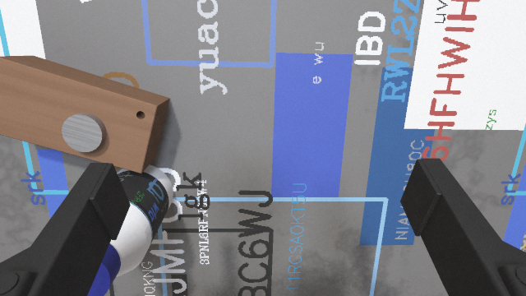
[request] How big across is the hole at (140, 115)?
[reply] 0.2 in
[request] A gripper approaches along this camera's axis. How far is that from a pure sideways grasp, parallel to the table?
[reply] 73 degrees
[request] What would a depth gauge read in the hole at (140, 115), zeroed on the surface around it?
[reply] 0.3 in
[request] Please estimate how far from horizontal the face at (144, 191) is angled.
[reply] 90 degrees
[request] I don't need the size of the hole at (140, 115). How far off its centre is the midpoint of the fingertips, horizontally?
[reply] 2.8 in
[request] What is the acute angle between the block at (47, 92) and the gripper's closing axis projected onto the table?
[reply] 19 degrees
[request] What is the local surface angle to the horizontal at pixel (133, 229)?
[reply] 62 degrees
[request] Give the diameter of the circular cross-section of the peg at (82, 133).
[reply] 0.9 in
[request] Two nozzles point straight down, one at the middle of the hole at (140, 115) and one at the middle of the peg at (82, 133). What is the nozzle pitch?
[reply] 1.4 in
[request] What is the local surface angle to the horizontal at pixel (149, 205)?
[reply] 90 degrees
